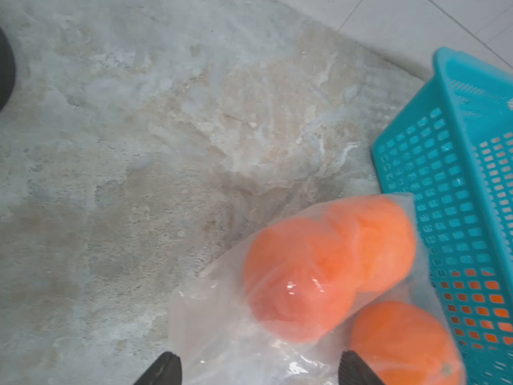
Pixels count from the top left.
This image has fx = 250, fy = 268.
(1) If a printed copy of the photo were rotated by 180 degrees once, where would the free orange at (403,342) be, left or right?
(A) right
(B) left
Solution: (B) left
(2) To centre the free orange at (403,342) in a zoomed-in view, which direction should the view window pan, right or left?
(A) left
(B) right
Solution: (B) right
